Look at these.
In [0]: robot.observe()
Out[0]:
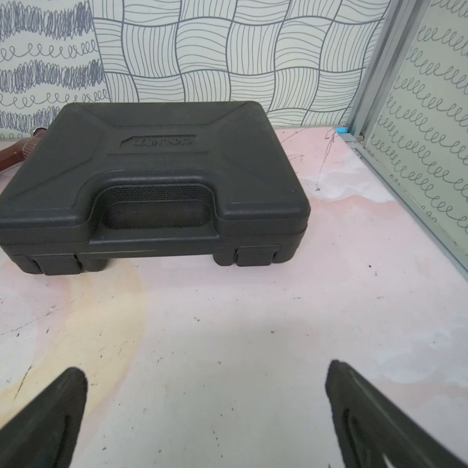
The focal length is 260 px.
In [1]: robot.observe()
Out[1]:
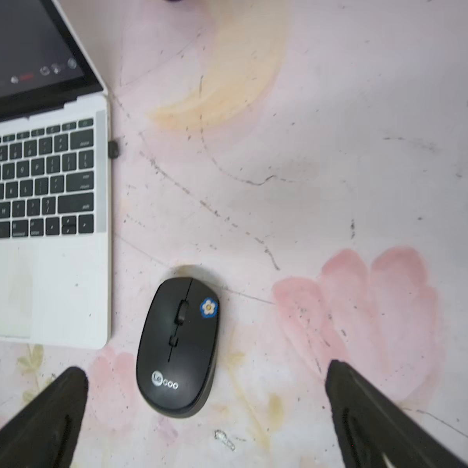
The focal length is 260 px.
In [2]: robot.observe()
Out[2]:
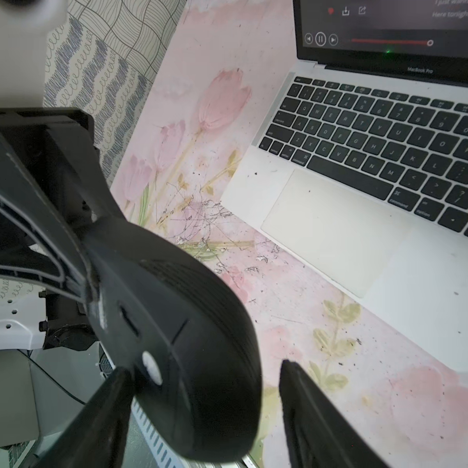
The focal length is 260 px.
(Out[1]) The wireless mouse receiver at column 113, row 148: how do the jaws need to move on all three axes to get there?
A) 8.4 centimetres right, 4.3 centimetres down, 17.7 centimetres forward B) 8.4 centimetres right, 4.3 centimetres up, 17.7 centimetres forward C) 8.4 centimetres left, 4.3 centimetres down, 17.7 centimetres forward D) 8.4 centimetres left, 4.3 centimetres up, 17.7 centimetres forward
D
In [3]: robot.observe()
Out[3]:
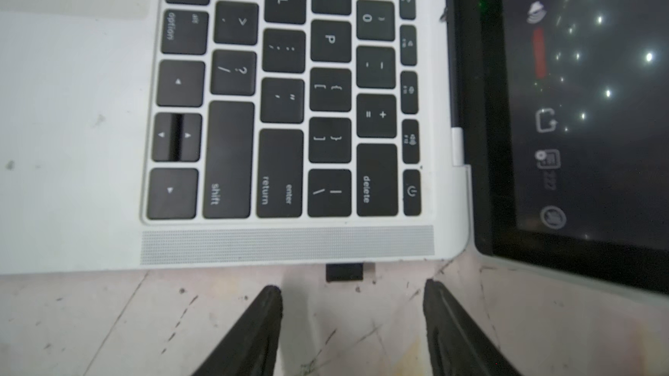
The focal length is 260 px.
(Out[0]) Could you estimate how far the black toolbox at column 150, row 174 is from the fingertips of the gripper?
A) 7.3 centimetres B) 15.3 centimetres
B
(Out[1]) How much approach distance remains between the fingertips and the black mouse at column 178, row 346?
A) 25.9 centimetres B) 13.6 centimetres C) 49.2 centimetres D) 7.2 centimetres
D
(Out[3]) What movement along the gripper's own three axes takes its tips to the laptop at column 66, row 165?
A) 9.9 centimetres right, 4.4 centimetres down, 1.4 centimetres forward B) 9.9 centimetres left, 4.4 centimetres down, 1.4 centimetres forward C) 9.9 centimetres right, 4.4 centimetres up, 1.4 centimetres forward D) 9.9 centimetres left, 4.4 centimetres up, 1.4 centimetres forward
D
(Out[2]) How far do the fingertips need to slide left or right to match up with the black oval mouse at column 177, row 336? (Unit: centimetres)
0.7 centimetres left
